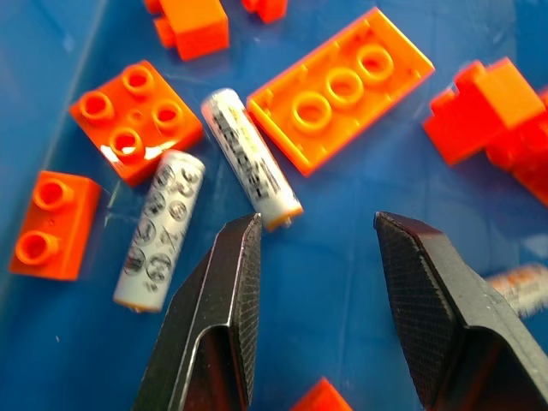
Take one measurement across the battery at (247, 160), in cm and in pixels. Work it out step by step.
Physical span ≈ 1.3 cm
Endpoints: (233, 169), (267, 149)
Span in the image = sqrt((267 - 233)^2 + (169 - 149)^2) = 39 px
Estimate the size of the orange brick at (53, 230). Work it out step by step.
Physical span ≈ 3.2 cm
Endpoints: (41, 276), (70, 174)
Span in the image = sqrt((70 - 41)^2 + (276 - 174)^2) = 106 px
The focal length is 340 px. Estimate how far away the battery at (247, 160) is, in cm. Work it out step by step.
Distance from the camera = focal length * physical span / span in the image = 340 * 1.3 / 39 = 11.3 cm
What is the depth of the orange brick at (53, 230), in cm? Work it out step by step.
Distance from the camera = focal length * physical span / span in the image = 340 * 3.2 / 106 = 10.3 cm
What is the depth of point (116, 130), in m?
0.108
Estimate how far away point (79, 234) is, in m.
0.105
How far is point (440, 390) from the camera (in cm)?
6.5
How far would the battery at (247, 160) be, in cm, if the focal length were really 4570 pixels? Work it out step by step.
Distance from the camera = focal length * physical span / span in the image = 4570 * 1.3 / 39 = 152.3 cm
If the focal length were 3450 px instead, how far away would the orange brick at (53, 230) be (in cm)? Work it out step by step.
Distance from the camera = focal length * physical span / span in the image = 3450 * 3.2 / 106 = 104.2 cm
